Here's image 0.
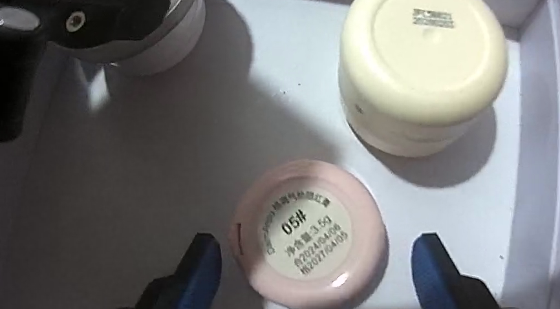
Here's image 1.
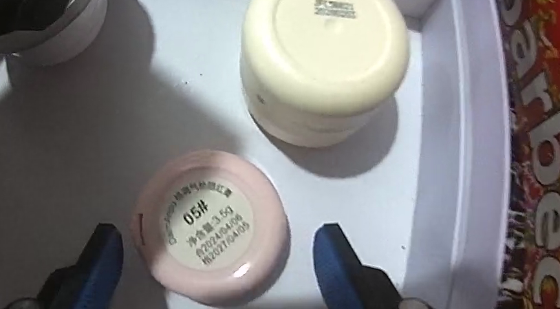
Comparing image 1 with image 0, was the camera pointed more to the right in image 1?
yes
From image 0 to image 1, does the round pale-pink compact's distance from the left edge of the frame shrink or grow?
shrink
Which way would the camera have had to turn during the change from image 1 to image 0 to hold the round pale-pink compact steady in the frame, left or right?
right
